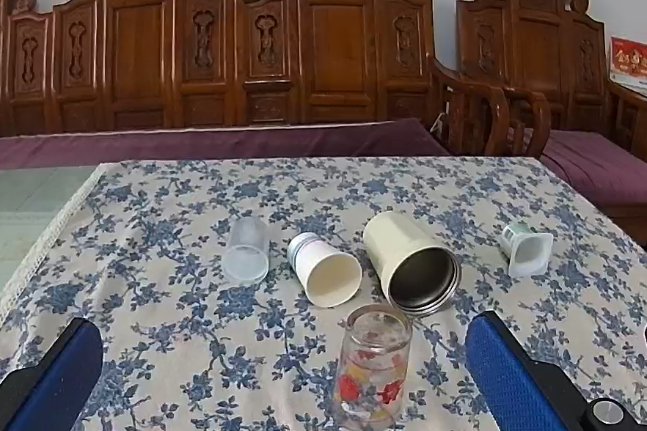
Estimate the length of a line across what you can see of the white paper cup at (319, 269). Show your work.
Actual span ≈ 6.7 cm
Edge pixels: (297, 280), (350, 254)
Span in the image = √((350 − 297)² + (280 − 254)²) = 59 px
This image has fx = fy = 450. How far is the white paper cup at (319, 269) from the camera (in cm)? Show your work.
Distance = focal length × actual span ÷ span in the image = 450 × 6.7 ÷ 59 = 51.1 cm
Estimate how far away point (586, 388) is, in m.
0.362
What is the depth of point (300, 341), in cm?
46.4
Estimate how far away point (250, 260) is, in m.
0.546
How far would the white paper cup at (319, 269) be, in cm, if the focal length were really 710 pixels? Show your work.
Distance = focal length × actual span ÷ span in the image = 710 × 6.7 ÷ 59 = 80.6 cm
